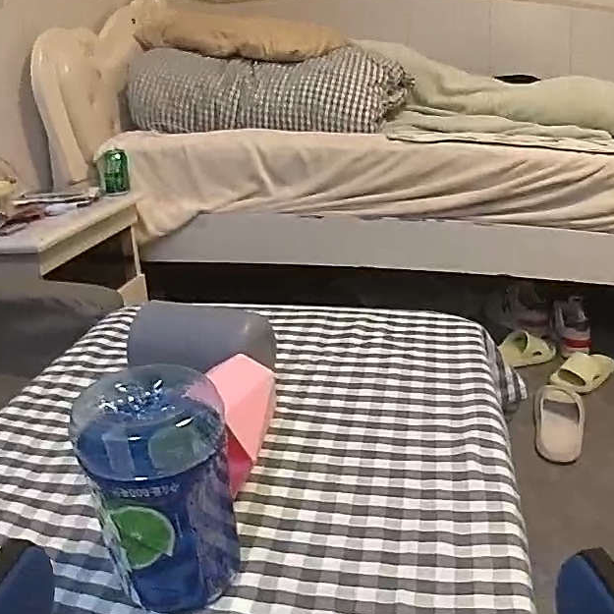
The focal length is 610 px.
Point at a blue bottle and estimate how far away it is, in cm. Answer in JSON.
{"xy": [147, 432], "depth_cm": 25.0}
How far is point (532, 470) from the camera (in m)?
1.192
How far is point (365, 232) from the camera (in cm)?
152.5
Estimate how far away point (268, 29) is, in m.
1.716
